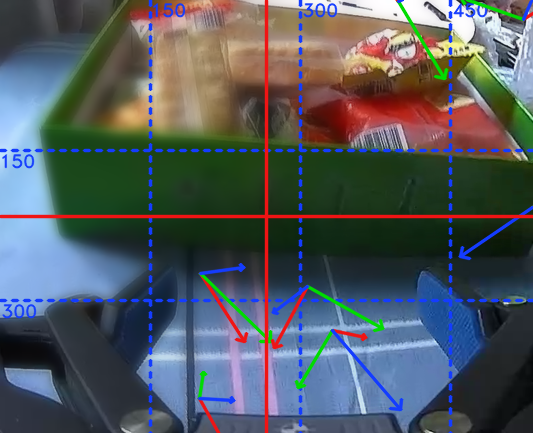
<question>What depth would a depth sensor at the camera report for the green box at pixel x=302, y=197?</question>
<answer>approximately 23.0 cm</answer>
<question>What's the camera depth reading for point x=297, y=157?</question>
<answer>approximately 21.5 cm</answer>
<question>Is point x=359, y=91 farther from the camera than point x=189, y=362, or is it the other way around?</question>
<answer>point x=359, y=91</answer>
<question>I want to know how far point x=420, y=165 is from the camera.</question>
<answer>approximately 22.0 cm</answer>
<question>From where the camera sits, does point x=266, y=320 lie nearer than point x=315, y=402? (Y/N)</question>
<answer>N</answer>
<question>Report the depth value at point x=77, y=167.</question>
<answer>approximately 21.6 cm</answer>
